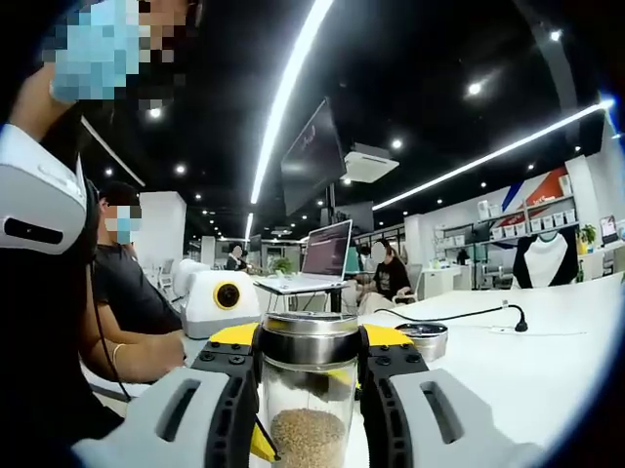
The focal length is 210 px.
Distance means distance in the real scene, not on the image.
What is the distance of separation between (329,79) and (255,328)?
2.619 meters

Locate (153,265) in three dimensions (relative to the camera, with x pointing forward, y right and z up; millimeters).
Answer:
(3499, -3405, -684)

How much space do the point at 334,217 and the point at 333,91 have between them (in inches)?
81.24

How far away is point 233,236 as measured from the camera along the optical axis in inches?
226.24

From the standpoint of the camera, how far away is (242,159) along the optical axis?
11.524 feet

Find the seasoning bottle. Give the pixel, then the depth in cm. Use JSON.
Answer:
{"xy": [309, 400], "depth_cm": 7.7}

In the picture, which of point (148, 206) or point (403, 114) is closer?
point (403, 114)

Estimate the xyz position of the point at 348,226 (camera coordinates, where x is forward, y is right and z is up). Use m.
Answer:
(0.788, 0.144, 0.029)

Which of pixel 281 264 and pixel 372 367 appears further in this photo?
pixel 281 264

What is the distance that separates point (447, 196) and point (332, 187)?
5.406m

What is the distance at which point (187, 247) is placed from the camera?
212.39 inches

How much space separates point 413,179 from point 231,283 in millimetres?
4978

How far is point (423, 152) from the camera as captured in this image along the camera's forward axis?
3239 mm

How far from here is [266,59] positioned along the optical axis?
1.569m

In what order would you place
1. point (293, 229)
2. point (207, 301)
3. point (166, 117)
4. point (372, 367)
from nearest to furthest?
point (372, 367) < point (207, 301) < point (166, 117) < point (293, 229)

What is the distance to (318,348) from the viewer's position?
0.084 metres

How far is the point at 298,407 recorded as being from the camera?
75 mm

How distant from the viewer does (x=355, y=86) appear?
200.1 cm
